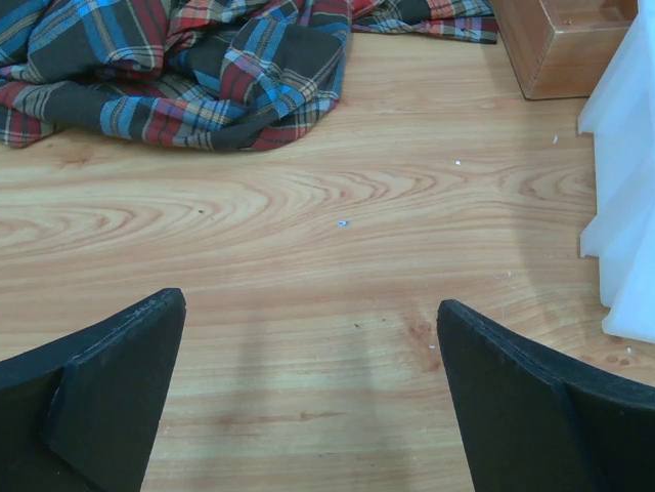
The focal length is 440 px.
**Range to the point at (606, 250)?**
21.9 centimeters

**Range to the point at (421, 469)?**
18.9 centimeters

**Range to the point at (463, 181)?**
26.7 centimeters

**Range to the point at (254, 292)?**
23.7 centimeters

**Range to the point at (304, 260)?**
24.5 centimeters

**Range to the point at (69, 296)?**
24.1 centimeters

